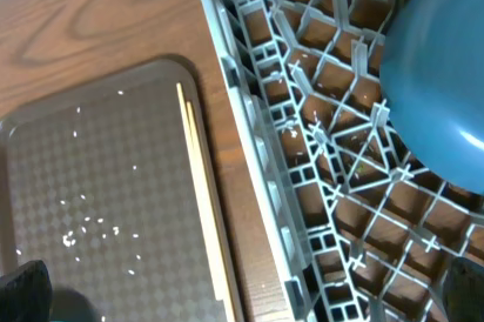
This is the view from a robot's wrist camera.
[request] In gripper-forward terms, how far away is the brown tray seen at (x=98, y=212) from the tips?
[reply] Still 0.307 m.
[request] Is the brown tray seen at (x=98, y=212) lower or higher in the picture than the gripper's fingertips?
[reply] In the picture, the brown tray seen at (x=98, y=212) appears higher than the gripper's fingertips.
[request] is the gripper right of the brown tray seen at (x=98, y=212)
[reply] yes
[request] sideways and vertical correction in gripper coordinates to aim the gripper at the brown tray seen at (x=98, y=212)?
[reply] Move the gripper 0.182 m left and 0.181 m down.
